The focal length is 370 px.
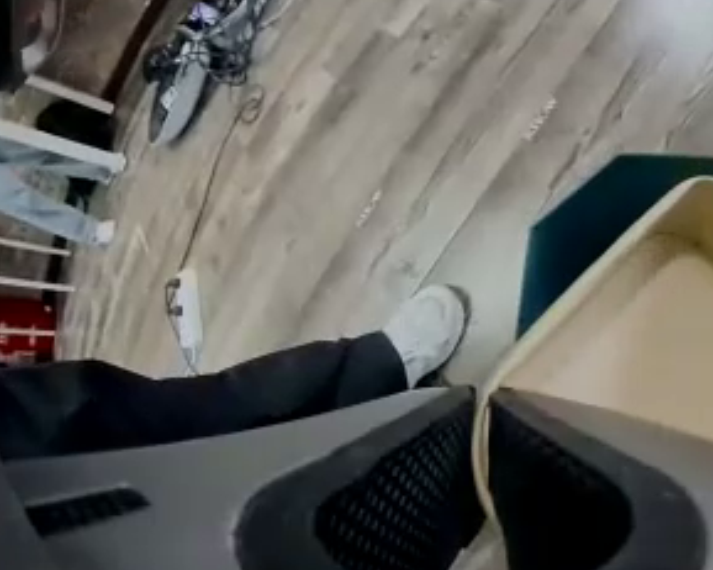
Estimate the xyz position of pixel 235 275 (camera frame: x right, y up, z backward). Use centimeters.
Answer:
(-32.7, 2.1, -105.4)

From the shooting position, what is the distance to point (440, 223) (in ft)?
2.133

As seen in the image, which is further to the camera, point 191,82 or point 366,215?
point 191,82

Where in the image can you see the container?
(711, 322)

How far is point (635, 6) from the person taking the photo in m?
0.395

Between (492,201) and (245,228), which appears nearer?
(492,201)

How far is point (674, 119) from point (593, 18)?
0.251 metres

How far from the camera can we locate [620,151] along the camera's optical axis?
439 mm

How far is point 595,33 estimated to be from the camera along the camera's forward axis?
1.471 feet

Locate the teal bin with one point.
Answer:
(630, 203)

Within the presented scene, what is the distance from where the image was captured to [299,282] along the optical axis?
34.73 inches

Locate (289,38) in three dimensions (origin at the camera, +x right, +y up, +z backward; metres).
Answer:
(-0.241, 0.710, -0.994)

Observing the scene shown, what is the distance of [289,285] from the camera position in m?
0.905

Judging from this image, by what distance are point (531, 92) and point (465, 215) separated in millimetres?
253

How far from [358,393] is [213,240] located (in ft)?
2.573

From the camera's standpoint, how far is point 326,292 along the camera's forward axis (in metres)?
0.826

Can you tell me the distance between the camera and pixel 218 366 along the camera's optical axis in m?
1.101

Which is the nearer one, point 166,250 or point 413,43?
point 413,43

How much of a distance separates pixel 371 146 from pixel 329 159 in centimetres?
12.2
